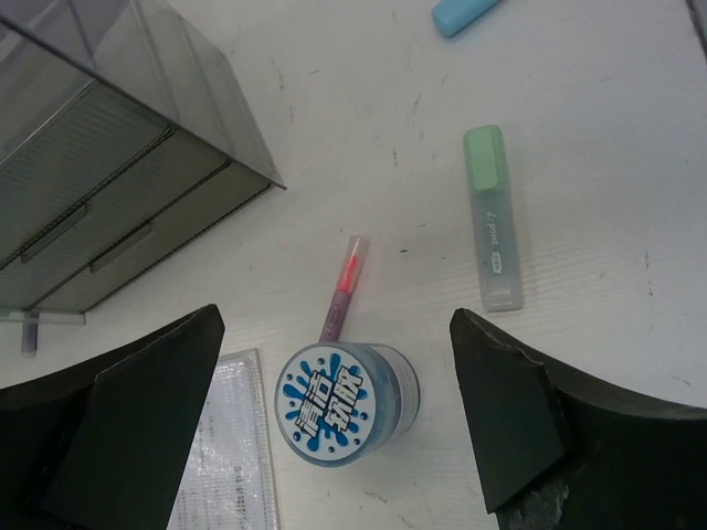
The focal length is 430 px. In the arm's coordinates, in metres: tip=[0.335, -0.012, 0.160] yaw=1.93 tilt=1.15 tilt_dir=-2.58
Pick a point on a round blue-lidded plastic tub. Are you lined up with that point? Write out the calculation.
Round blue-lidded plastic tub: at (348, 402)
Going straight down, the gripper lands at: (436, 343)
Offset right in the image ≈ -0.030 m
Offset up in the image ≈ -0.034 m
Image right, in the arm's axes = (cos(yaw), sin(yaw)) = (cos(1.93), sin(1.93)) = (-0.352, 0.936)
Image up, in the arm's axes = (-sin(yaw), cos(yaw)) = (-0.936, -0.352)
Move = offset right × image right + offset up × image up = -0.030 × (-0.352, 0.936) + (-0.034) × (-0.936, -0.352) = (0.042, -0.016) m
Target = tip + move = (0.335, -0.012) + (0.042, -0.016) = (0.377, -0.028) m
Distance to move = √(0.042² + (-0.016)²) = 0.045 m
Lined up (within 0.02 m)? 0.045 ≥ 0.02, so no
